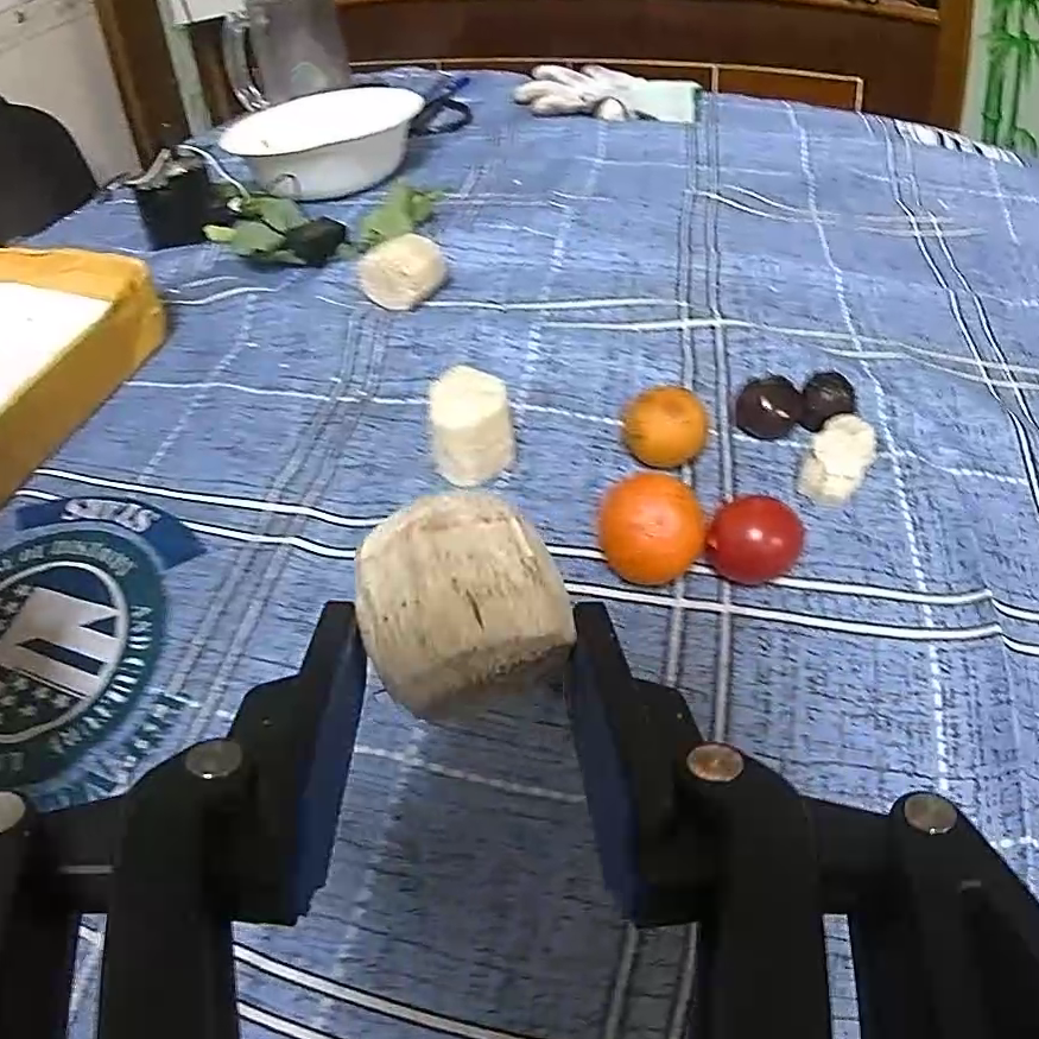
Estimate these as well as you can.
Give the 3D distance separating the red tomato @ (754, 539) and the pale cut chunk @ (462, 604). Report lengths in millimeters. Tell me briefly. Roughly 140 mm.
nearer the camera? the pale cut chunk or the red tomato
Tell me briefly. The pale cut chunk, it seems.
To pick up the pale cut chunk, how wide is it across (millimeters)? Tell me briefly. roughly 32 mm
